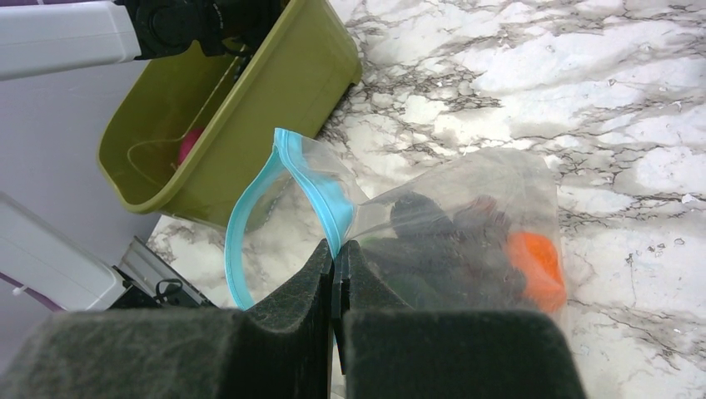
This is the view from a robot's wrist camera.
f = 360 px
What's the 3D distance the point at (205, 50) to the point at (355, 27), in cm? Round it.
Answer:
27 cm
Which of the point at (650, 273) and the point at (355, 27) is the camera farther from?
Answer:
The point at (355, 27)
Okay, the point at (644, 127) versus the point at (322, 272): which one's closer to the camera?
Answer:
The point at (322, 272)
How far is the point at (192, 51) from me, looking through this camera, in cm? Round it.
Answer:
59 cm
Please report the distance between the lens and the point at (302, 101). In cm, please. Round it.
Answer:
47 cm
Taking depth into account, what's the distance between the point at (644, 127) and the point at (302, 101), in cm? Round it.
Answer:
37 cm
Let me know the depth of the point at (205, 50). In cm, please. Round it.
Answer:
43 cm
